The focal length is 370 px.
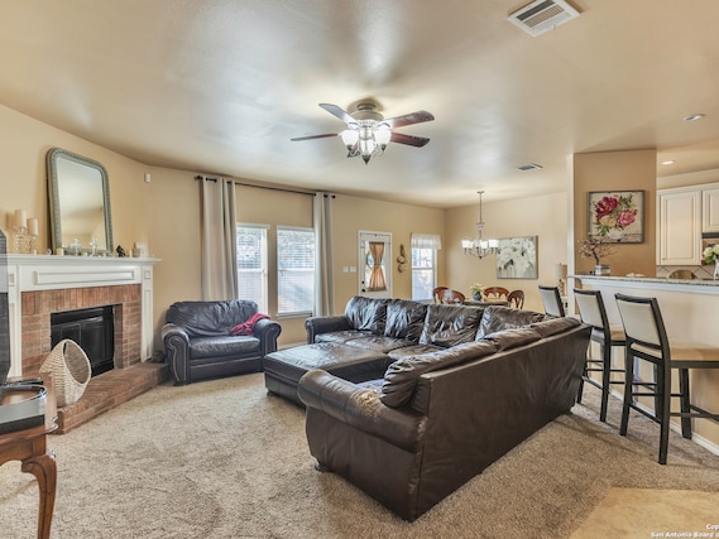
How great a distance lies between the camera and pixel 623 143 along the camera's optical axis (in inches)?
161

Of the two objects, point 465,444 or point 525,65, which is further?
point 525,65

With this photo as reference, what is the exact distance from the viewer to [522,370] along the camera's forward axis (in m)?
2.47

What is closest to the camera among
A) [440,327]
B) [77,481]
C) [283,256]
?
[77,481]

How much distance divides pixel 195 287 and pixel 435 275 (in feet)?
17.9

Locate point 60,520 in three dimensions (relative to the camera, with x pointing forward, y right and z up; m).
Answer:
(1.93, -1.56, -1.31)

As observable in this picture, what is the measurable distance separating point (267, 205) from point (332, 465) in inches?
180

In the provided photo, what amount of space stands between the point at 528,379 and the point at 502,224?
19.3 feet

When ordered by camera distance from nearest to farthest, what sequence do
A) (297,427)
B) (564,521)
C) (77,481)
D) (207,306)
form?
(564,521), (77,481), (297,427), (207,306)

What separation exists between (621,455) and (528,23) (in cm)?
279

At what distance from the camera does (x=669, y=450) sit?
105 inches

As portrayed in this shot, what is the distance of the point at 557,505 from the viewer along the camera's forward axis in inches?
80.2

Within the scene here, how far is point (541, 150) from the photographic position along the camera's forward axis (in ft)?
14.5

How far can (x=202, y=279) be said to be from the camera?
17.3 ft

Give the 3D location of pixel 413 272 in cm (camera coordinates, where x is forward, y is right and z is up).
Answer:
(840, 121, -6)

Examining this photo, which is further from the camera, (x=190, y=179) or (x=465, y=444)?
(x=190, y=179)

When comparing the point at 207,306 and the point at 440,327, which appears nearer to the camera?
the point at 440,327

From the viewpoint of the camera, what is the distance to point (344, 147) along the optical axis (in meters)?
4.19

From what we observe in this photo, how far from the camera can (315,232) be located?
21.4 ft

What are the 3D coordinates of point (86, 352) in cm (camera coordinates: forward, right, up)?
(394, -290, -88)

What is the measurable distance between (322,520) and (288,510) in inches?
8.3

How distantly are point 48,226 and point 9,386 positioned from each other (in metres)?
2.29

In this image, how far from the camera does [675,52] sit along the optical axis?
92.5 inches
